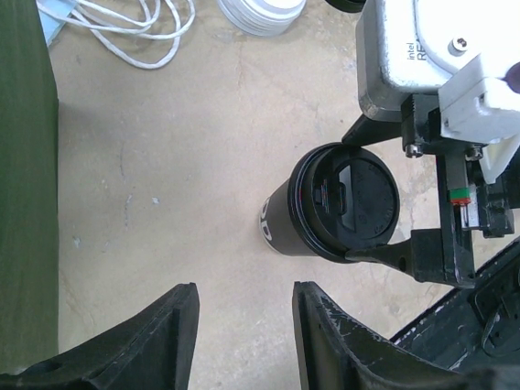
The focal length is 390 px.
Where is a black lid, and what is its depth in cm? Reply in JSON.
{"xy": [349, 187], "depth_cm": 28.3}
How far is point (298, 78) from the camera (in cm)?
41.9
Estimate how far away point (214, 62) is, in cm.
38.3
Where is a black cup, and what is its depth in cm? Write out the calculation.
Pixel: (330, 212)
Opposite edges: (323, 256), (339, 143)
Apparent span = sqrt((339 - 323)^2 + (256 - 143)^2) = 114 px
Actual span: about 8.2 cm
Distance = focal length * actual span / apparent span = 390 * 8.2 / 114 = 28.1 cm
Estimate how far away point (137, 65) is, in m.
0.350
